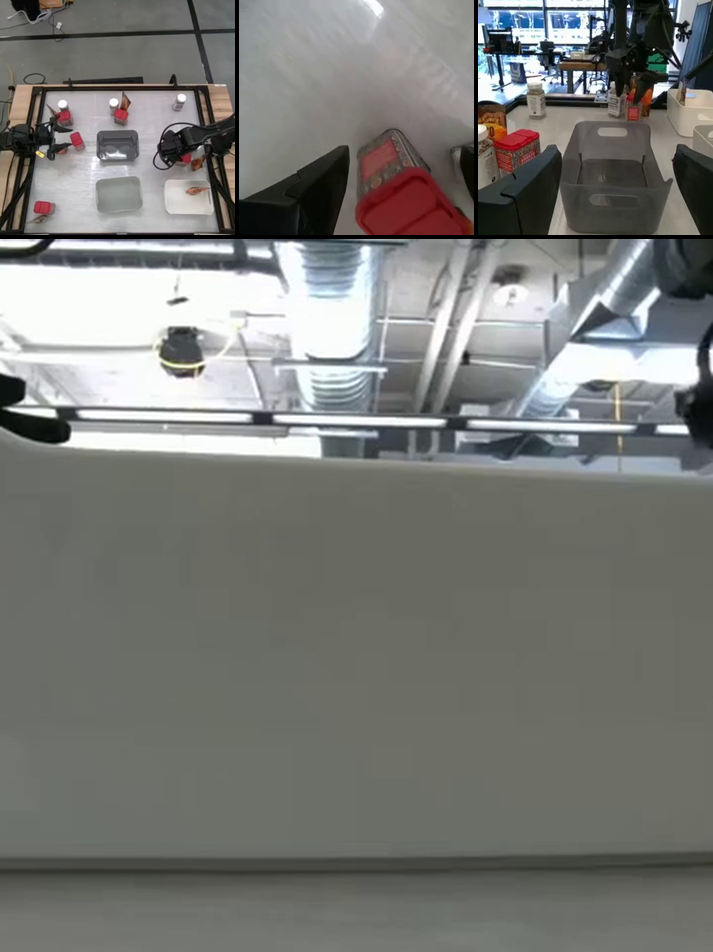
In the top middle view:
What's the horizontal offset of the red flip lid located at (x=397, y=186) from the tool tip in this view (inches)?
=> Left 0.2 in
